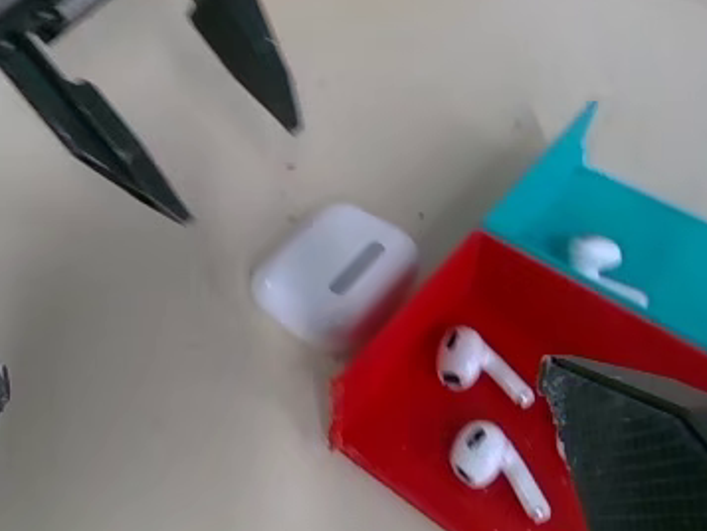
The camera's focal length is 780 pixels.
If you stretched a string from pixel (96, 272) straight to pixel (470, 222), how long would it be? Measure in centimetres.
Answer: 14 centimetres.
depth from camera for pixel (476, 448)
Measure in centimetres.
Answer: 23 centimetres.
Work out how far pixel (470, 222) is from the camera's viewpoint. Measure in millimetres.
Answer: 304 millimetres.
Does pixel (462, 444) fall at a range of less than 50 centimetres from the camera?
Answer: Yes.
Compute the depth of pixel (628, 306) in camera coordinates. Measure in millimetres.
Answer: 241 millimetres.
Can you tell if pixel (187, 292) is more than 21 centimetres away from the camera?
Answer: Yes.
